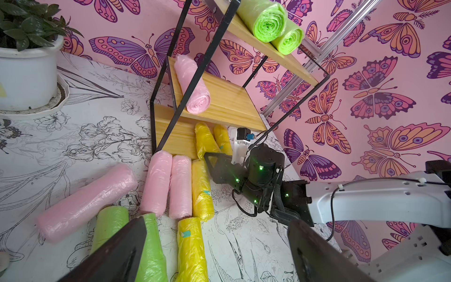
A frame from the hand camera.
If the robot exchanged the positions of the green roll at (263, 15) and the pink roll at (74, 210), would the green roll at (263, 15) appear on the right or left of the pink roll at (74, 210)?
left
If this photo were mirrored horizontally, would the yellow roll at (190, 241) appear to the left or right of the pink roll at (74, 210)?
left
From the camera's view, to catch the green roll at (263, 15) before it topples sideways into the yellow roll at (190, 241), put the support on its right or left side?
left
